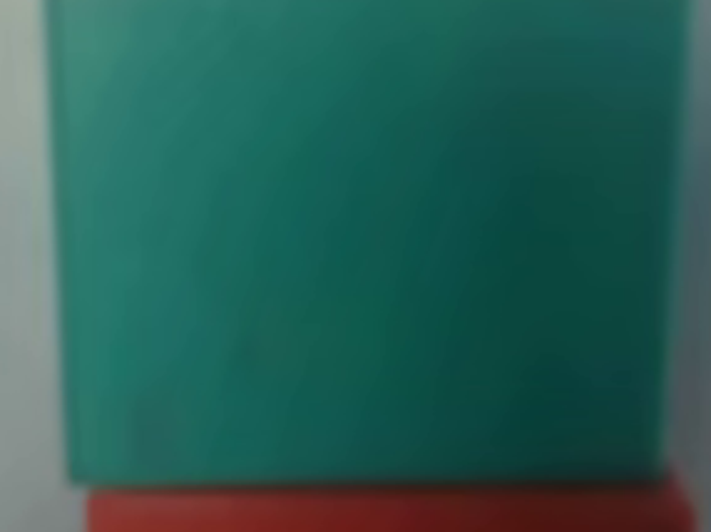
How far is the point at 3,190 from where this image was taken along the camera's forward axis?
0.130 m

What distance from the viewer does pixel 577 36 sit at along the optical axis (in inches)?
3.82

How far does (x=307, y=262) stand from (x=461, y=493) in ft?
0.063

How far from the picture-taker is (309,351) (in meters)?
0.099

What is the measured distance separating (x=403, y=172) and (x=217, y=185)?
0.012 m

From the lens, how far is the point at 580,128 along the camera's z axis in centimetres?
9.8

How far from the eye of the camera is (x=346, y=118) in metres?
0.096

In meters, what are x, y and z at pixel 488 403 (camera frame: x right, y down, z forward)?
(0.009, 0.009, 0.101)

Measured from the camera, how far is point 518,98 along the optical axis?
97 millimetres

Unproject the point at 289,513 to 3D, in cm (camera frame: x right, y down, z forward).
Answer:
(-0.4, 1.7, 10.1)

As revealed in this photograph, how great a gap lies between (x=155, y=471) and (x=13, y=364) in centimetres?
3.7

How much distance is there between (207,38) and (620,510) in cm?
4.2

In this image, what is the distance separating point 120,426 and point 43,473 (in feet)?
0.128

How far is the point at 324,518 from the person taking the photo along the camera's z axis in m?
0.101

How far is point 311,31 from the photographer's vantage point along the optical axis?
95 millimetres

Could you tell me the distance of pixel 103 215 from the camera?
9.7 centimetres

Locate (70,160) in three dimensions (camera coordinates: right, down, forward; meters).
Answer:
(-0.018, -0.007, 0.097)
